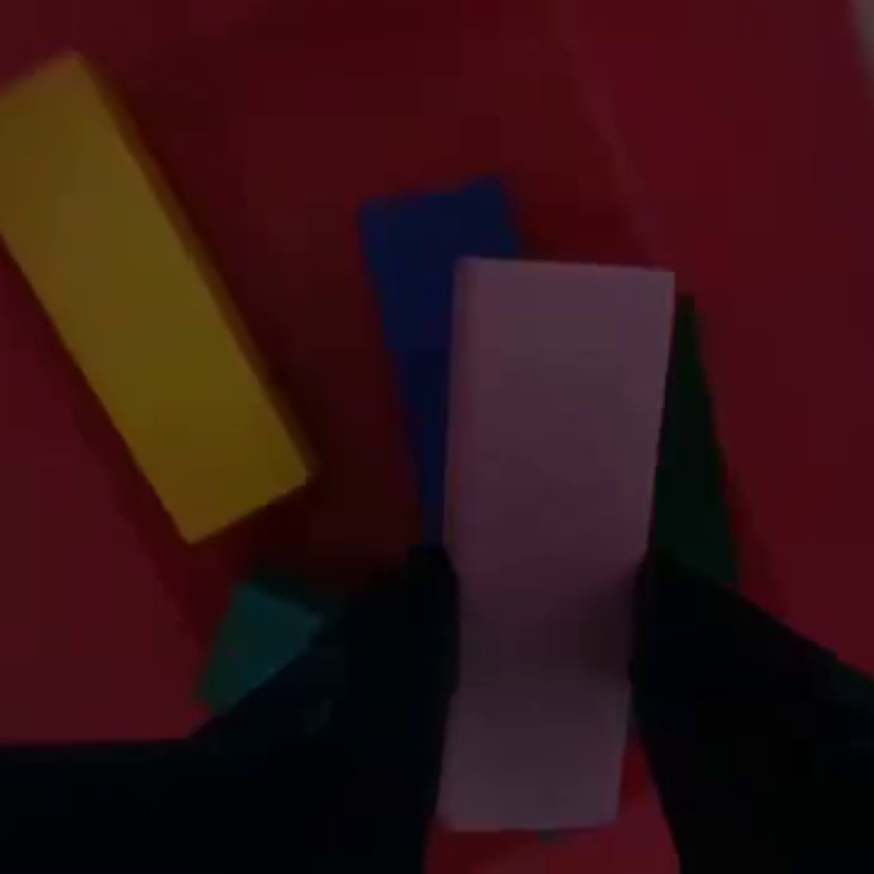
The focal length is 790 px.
What is the maximum extent of the yellow bar at x=125, y=292? Answer in millimetres. Answer in a sentence.
I make the yellow bar at x=125, y=292 about 75 millimeters.
Confirm or deny: the yellow bar at x=125, y=292 is wider than 61 millimeters.
No.
Distance of the yellow bar at x=125, y=292 from the lens? Answer in millimetres. Tell me briefly.
About 125 millimeters from the camera.
